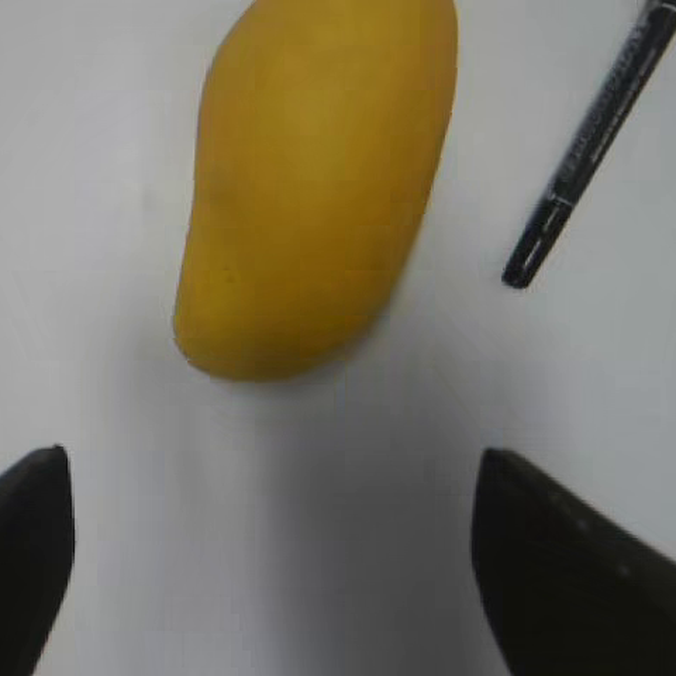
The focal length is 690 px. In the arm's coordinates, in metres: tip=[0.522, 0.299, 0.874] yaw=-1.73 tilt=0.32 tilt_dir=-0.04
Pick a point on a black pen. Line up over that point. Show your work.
Black pen: at (592, 135)
Spot straight below the gripper: (275, 398)
Offset right in the picture ≈ 0.092 m
Offset up in the picture ≈ 0.080 m
Picture right, in the arm's axes = (cos(yaw), sin(yaw)) = (cos(-1.73), sin(-1.73)) = (-0.159, -0.987)
Picture up, in the arm's axes = (-sin(yaw), cos(yaw)) = (0.987, -0.159)
Move = offset right · picture right + offset up · picture up = 0.092 · (-0.159, -0.987) + 0.080 · (0.987, -0.159) = (0.064, -0.104) m
Goal = tip + move = (0.522, 0.299) + (0.064, -0.104) = (0.586, 0.195) m
Distance to move = √(0.064² + (-0.104)²) = 0.122 m
Lined up to begin with (within 0.02 m)? 0.122 ≥ 0.02, so no
